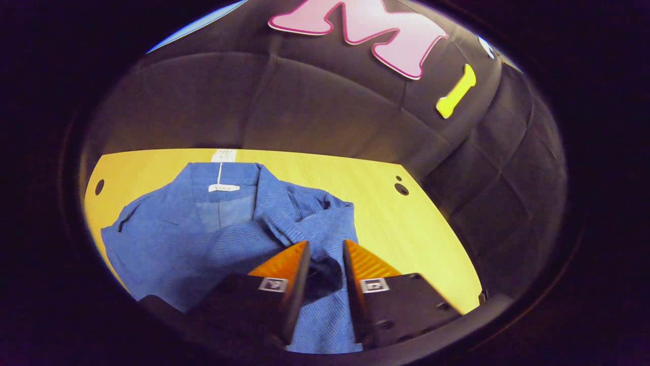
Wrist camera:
Q1. Give the 3D distance separating the yellow wooden table near (401, 229) and the point at (206, 203).
A. 68.3 cm
B. 37.6 cm
A1. B. 37.6 cm

Q2. the camera and the blue collared shirt near (193, 239) more than 30 cm apart?
A. No
B. Yes
A2. A. No

Q3. At what distance from the camera does the yellow wooden table near (401, 229) appear?
A. 47.7 cm
B. 110.7 cm
C. 31.3 cm
D. 72.6 cm
A3. C. 31.3 cm

Q4. what depth is the point at (281, 272) at
A. 4.4 cm
B. 8.7 cm
A4. B. 8.7 cm

Q5. Compute the depth of the point at (225, 159) in camera coordinates.
A. 68.2 cm
B. 30.8 cm
C. 45.8 cm
A5. B. 30.8 cm

Q6. What is the distance between the camera and the point at (206, 203)?
A. 8.8 cm
B. 5.7 cm
C. 20.8 cm
D. 13.5 cm
A6. C. 20.8 cm

